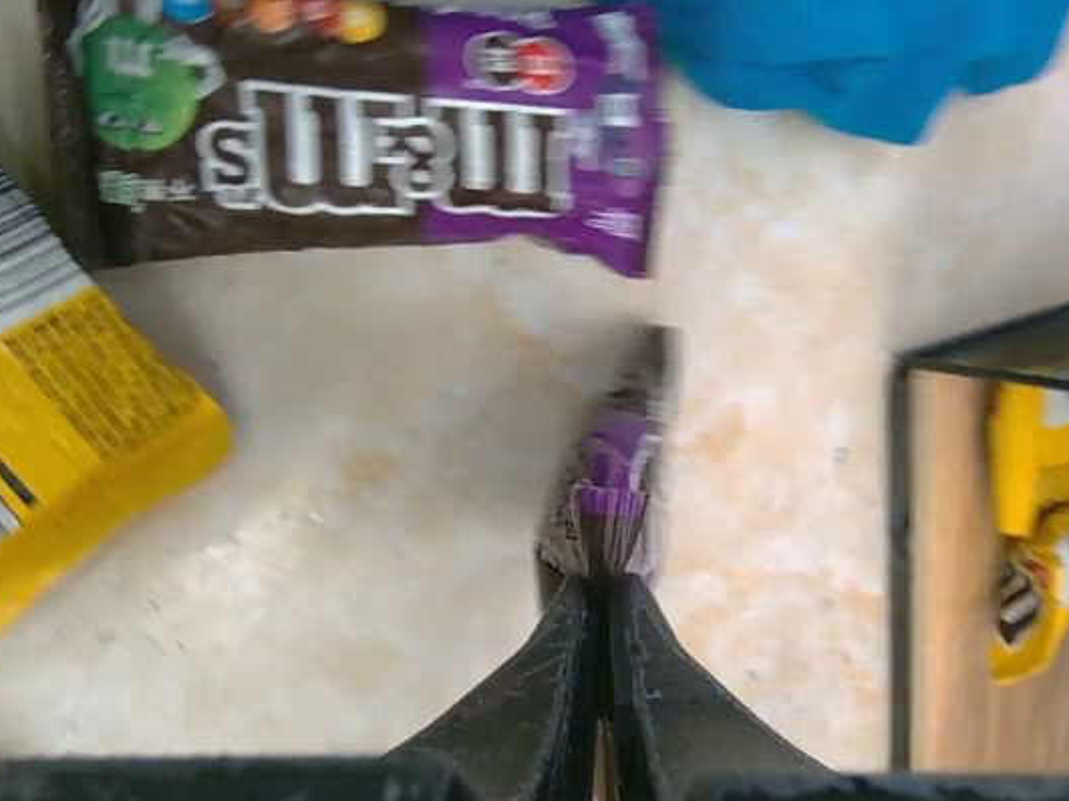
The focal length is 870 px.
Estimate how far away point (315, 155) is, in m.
0.166
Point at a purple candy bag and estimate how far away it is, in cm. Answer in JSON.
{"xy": [282, 115], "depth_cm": 16.1}
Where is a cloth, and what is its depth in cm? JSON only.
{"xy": [852, 51], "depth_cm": 19.5}
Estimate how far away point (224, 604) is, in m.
0.193
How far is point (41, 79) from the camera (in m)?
0.154
